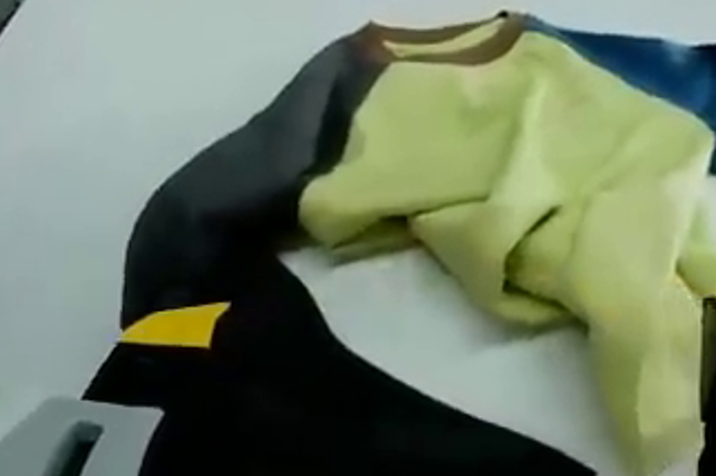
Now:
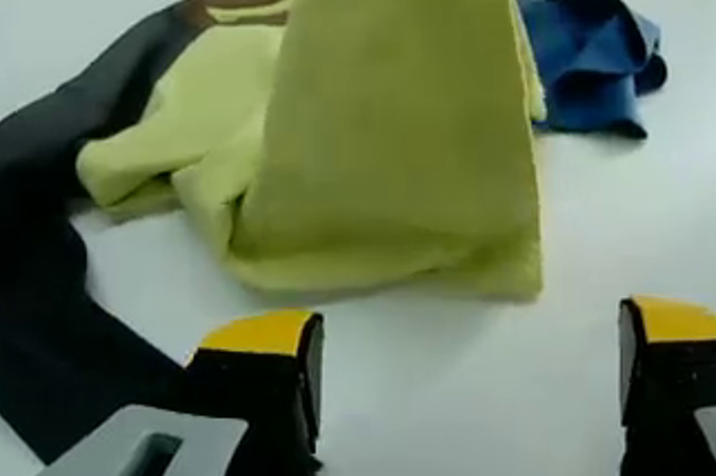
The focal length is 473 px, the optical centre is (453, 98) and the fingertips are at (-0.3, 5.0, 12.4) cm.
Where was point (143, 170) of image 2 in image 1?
[376, 212]
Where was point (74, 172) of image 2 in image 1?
[296, 213]
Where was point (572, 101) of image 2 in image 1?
out of view
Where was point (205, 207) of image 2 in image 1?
[486, 253]
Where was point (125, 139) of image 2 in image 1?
[345, 178]
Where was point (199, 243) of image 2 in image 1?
[447, 284]
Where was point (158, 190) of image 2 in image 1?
[387, 231]
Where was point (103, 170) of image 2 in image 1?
[333, 212]
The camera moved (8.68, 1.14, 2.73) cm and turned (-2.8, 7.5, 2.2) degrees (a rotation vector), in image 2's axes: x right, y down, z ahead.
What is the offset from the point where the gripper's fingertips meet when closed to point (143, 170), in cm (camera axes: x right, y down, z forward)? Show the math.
In image 1: (376, 212)
Lens distortion: too large to triangulate
Depth by eye ~ 18.8 cm
Right of the camera ~ -14.8 cm
Down from the camera ~ 3.4 cm
Offset = (right, down, depth) - fingertips = (-14.8, 3.4, 18.8) - (-0.3, 5.0, 12.4) = (-14.5, -1.6, 6.4) cm
Would closing now pinch that exact spot? no
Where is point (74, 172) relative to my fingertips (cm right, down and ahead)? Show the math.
In image 1: (296, 213)
Lens distortion: too large to triangulate
Depth by eye ~ 17.6 cm
Right of the camera ~ -18.8 cm
Down from the camera ~ 3.7 cm
Offset = (right, down, depth) - fingertips = (-18.8, 3.7, 17.6) - (-0.3, 5.0, 12.4) = (-18.5, -1.3, 5.2) cm
Would closing now pinch that exact spot? no
